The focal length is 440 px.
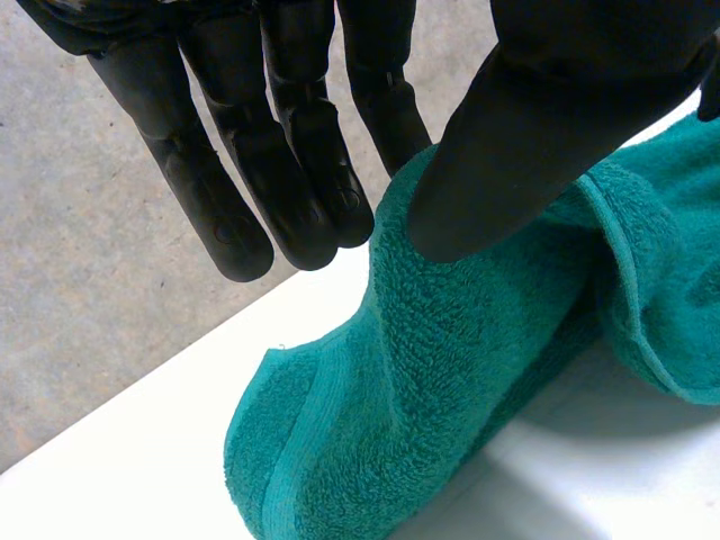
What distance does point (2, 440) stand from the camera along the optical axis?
600mm

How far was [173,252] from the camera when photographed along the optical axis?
2.125 ft

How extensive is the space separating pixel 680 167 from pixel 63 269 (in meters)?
0.703

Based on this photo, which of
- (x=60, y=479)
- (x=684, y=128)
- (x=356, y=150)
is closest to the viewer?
(x=684, y=128)

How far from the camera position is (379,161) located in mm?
747

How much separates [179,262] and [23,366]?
0.245 m

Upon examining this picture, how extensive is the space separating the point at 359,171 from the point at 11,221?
0.492 m

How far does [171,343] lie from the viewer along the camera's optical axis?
2.176 ft

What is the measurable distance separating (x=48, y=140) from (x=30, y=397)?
0.351 m

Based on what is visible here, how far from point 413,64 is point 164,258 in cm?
51.2

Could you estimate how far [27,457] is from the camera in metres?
0.602

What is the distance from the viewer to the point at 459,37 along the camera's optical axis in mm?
771

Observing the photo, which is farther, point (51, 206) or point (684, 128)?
point (51, 206)

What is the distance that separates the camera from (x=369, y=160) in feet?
2.432

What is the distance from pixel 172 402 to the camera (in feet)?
1.755

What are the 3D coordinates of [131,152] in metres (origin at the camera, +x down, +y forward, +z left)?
(-0.168, 0.608, 0.319)

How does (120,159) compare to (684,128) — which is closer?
(684,128)

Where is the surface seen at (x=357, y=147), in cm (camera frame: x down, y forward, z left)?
(-20.8, 73.0, 0.7)

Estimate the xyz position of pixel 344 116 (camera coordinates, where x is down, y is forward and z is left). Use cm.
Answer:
(-25.5, 71.4, 2.6)

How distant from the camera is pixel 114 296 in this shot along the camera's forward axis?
0.626 m

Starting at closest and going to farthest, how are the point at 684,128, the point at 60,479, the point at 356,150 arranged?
the point at 684,128 → the point at 60,479 → the point at 356,150

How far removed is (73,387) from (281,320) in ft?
1.053
